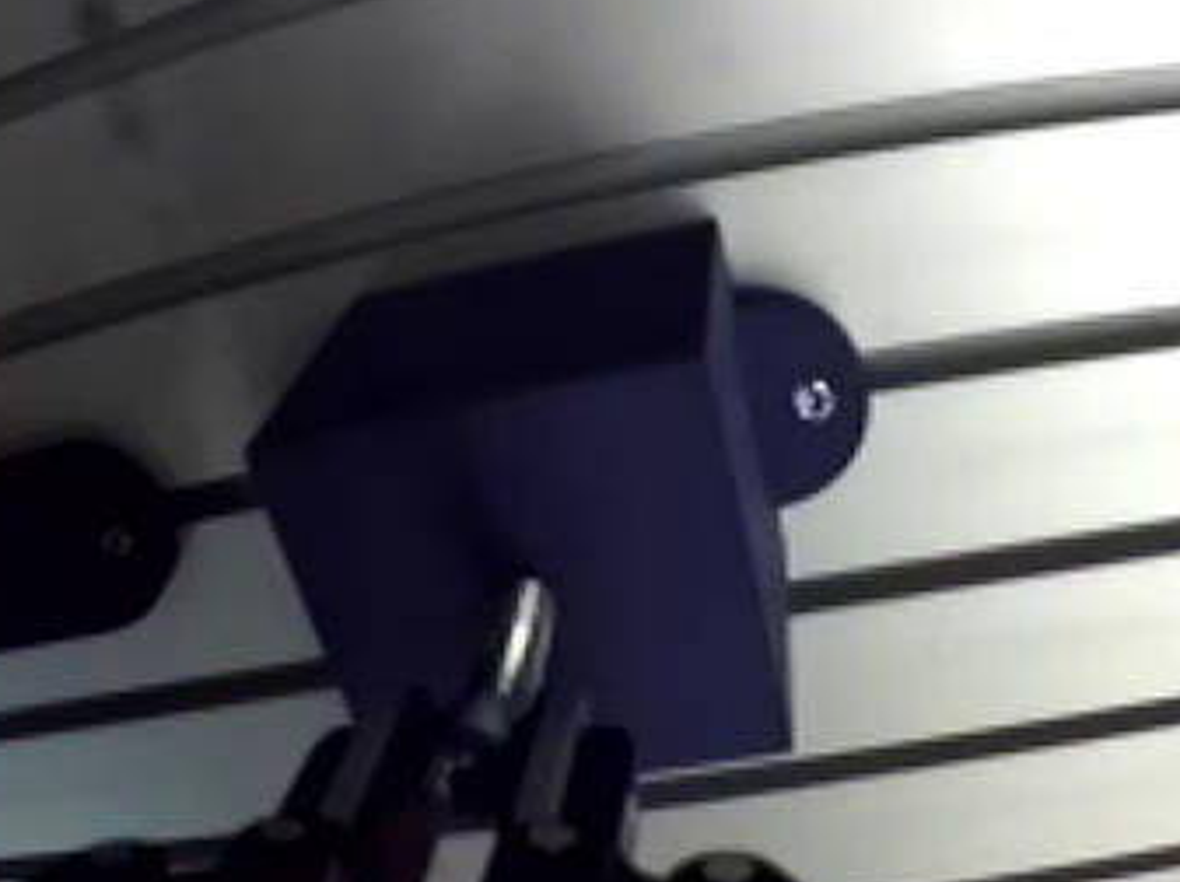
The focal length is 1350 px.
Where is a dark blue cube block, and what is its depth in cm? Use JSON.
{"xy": [502, 439], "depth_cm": 19.9}
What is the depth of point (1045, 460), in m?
0.278
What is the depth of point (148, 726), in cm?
31.9
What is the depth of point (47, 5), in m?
0.221
